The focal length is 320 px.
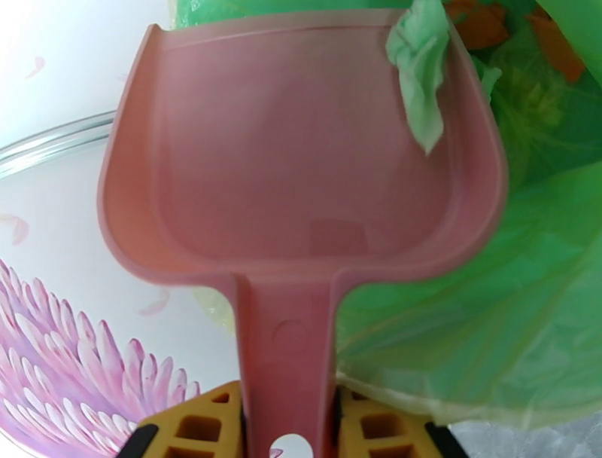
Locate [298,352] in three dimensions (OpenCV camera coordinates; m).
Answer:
(0.001, 0.028, 0.071)

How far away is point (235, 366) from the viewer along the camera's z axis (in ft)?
1.211

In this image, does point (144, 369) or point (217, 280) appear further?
point (144, 369)

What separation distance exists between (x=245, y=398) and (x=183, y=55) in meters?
0.143

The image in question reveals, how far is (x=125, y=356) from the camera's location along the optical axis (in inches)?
12.67

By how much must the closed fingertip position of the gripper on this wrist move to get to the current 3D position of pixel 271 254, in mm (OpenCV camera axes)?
(-11, -41, 23)

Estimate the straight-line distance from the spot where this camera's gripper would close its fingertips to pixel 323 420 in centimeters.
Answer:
2.4

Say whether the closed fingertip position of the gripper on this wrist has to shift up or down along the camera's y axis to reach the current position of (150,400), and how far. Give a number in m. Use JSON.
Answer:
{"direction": "down", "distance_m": 0.153}

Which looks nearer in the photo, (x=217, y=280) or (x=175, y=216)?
(x=217, y=280)

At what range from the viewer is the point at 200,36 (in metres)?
0.124

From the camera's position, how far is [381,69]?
0.374 ft

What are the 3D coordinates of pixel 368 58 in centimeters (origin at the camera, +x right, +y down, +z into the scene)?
(3.1, -7.4, 11.5)

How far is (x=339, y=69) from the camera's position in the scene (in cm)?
11.7

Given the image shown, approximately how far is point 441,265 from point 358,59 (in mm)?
92

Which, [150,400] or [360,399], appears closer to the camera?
[360,399]

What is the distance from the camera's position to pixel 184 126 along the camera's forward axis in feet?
0.402

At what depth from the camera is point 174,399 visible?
1.078ft

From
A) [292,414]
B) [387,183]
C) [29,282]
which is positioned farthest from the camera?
[29,282]

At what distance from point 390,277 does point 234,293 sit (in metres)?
0.037

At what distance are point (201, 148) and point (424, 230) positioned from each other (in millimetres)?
92

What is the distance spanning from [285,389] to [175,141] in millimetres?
104

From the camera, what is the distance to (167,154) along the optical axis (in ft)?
0.399

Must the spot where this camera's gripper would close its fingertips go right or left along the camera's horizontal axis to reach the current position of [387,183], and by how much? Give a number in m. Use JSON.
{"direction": "right", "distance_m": 0.032}

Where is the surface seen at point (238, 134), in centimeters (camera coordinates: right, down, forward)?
(-2.2, -4.0, 12.0)

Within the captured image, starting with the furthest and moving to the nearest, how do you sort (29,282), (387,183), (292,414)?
1. (29,282)
2. (387,183)
3. (292,414)

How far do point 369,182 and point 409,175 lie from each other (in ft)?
0.052

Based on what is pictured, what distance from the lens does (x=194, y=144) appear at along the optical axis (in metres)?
0.121
